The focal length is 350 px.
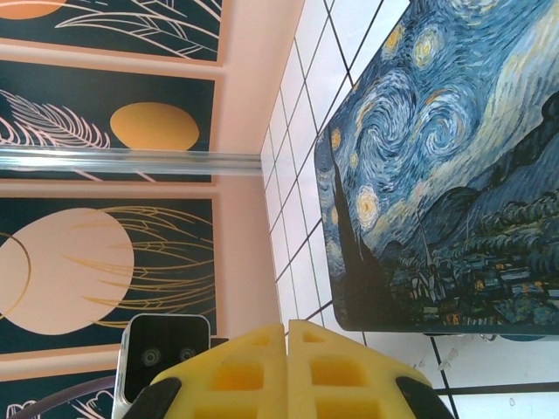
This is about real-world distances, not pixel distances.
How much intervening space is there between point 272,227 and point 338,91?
35.6 centimetres

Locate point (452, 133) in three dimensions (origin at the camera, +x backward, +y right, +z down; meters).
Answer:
(-0.119, 0.060, -0.027)

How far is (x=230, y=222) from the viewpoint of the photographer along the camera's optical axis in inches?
30.78

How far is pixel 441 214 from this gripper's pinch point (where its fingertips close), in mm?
73

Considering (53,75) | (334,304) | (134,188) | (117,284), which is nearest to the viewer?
(334,304)

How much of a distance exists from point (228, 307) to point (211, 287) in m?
0.055

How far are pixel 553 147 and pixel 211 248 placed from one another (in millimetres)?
703

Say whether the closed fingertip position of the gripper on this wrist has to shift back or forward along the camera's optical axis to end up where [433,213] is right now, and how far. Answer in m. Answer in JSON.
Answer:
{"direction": "forward", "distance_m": 0.035}

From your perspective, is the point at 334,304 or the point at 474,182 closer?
the point at 474,182

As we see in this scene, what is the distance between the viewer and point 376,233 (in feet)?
0.549

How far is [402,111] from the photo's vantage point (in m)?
0.146

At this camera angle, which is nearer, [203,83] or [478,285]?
[478,285]

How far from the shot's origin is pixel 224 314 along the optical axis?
68.3 cm

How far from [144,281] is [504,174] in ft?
2.266

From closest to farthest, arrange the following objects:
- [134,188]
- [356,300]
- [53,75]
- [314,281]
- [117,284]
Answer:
1. [356,300]
2. [314,281]
3. [53,75]
4. [117,284]
5. [134,188]

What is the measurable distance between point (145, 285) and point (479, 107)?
2.248 ft

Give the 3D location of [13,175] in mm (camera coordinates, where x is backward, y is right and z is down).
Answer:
(-721, -561, -79)

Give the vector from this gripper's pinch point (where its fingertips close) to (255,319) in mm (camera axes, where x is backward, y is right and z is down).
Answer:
(-591, -49, 176)

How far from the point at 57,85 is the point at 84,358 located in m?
0.485

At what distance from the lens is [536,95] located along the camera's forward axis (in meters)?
0.090

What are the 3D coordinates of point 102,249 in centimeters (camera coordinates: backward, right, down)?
(-69.8, -35.9, 7.3)

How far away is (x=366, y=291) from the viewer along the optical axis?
0.177 m

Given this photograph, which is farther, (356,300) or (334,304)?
(334,304)

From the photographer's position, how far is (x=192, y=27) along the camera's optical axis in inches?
21.45

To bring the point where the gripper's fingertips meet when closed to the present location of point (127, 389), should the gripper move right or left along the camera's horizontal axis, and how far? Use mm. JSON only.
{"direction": "left", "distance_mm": 72}

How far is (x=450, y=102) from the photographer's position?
120 mm

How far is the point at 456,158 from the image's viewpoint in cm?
11.7
